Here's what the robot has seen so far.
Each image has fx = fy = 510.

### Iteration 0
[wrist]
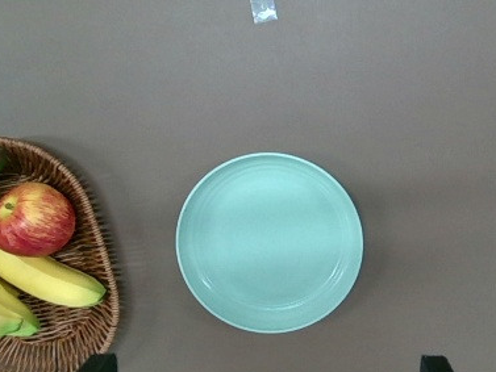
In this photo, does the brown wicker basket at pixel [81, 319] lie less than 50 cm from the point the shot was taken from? No

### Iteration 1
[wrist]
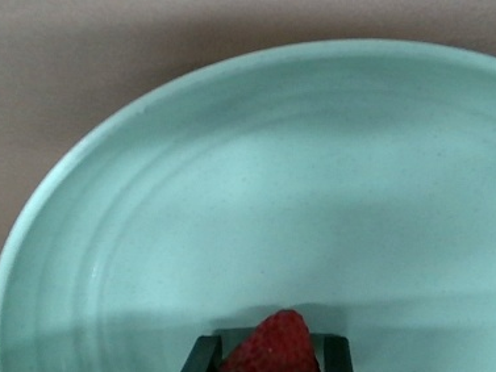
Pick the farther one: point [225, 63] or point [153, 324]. Point [153, 324]
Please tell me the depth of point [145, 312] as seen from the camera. 15.6 cm
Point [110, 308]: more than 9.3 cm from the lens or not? Yes

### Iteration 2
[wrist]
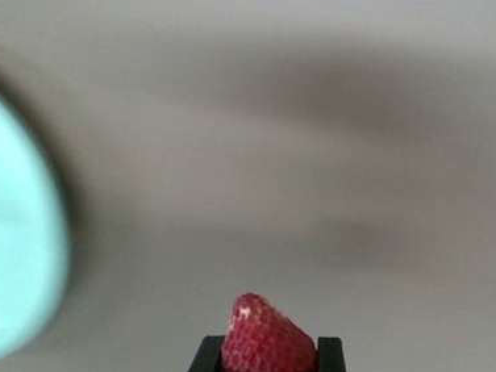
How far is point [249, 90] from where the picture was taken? 24.5 cm

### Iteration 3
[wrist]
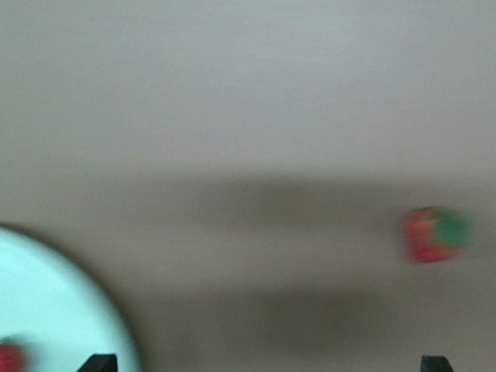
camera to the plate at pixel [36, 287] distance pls 31.2 cm
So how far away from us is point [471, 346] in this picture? 30.1 cm
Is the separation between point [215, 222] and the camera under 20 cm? No
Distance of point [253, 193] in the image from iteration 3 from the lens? 29.7 cm
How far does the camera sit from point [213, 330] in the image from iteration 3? 31.3 cm

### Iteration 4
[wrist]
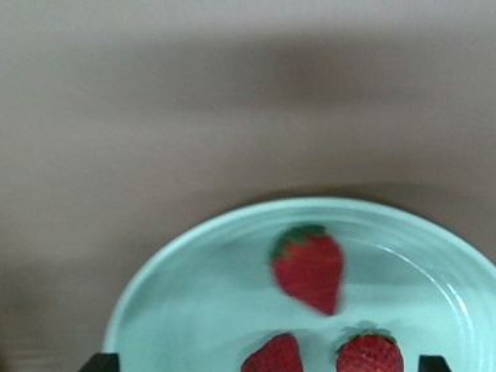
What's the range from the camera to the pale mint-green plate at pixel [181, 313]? 24.7 cm
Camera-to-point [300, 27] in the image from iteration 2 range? 22.9 cm
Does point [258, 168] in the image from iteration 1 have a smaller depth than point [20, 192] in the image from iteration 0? Yes
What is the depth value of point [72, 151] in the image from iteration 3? 30.2 cm
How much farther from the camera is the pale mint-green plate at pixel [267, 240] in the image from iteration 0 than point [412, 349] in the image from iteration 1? 41.1 cm
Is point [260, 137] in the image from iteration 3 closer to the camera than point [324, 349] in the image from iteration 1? No
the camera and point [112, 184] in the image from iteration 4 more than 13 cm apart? Yes
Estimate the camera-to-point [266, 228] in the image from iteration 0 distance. 55.9 cm
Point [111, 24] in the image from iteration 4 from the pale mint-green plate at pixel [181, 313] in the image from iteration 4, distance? 13.3 cm
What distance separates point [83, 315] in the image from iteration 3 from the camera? 31.1 cm
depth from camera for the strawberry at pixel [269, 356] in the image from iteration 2 14.0 cm
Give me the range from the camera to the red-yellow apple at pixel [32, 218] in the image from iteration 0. 51.5 cm
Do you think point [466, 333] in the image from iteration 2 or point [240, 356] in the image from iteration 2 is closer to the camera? Point [240, 356] in the image from iteration 2
